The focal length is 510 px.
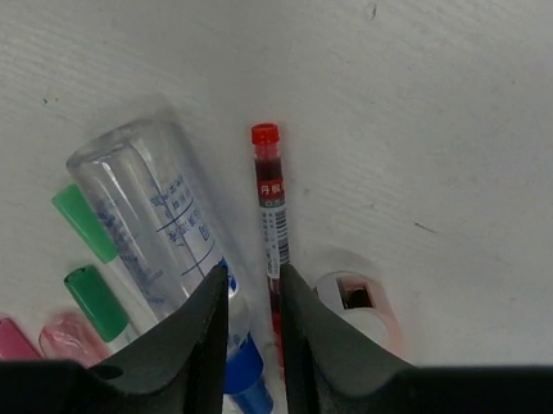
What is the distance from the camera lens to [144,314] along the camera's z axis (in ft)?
0.682

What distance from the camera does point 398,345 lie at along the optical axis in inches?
7.47

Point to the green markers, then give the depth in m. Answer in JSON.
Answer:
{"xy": [89, 223], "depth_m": 0.185}

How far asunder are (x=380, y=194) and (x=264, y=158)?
0.152 ft

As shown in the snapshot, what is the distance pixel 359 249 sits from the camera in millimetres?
198

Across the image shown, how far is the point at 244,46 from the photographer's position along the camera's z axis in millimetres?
165

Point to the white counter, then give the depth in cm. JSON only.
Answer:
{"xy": [454, 41], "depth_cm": 16.7}

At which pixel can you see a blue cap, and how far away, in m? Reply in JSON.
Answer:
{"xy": [244, 367], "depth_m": 0.194}

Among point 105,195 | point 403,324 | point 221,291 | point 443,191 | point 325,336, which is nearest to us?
point 325,336

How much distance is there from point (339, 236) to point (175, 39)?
3.68 inches

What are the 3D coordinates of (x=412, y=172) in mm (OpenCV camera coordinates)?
(49, -13, 186)

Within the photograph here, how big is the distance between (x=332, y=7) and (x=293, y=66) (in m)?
0.022

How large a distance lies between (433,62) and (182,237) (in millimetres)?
103

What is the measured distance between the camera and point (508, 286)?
0.207 m

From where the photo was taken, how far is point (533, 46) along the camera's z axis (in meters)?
0.168

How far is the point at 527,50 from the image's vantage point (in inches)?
6.63

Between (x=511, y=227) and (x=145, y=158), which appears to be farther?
(x=511, y=227)

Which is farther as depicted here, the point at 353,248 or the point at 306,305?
the point at 353,248

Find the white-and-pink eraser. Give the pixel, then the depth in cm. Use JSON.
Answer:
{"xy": [358, 300], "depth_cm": 18.7}

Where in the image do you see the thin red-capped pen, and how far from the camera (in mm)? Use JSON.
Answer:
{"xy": [271, 209], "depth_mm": 181}

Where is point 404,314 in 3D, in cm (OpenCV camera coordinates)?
(5.3, 4.5, 21.2)

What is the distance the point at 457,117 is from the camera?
0.177m
